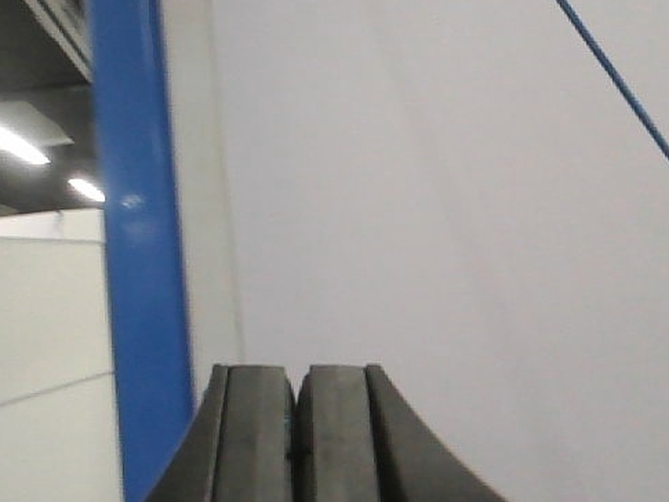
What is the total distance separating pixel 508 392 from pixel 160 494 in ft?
1.415

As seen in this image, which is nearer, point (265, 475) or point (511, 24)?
point (265, 475)

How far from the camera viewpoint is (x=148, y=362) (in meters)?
0.471

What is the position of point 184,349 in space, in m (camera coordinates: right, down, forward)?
(-0.104, 0.068, 0.469)

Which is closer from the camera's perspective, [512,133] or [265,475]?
[265,475]

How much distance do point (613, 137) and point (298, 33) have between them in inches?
9.84

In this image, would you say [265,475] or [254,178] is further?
[254,178]

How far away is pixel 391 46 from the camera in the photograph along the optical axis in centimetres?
53.1

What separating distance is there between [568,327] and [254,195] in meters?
0.246

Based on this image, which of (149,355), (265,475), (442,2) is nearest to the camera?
(265,475)

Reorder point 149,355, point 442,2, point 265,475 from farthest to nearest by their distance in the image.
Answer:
1. point 442,2
2. point 149,355
3. point 265,475

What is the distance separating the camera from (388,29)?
0.534 m

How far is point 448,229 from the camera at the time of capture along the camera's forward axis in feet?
1.664

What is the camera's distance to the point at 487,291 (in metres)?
0.499

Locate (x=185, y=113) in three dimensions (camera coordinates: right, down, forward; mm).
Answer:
(-113, -105, 511)

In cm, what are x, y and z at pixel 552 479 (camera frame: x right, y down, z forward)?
(14.6, 15.4, 47.6)

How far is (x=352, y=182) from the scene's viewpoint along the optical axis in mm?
514

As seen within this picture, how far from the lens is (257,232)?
1.683 feet

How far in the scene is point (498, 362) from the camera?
0.491m

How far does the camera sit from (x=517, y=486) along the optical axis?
0.479 metres

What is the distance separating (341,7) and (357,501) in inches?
19.88

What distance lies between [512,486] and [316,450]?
0.425 m

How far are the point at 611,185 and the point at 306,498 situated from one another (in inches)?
18.80
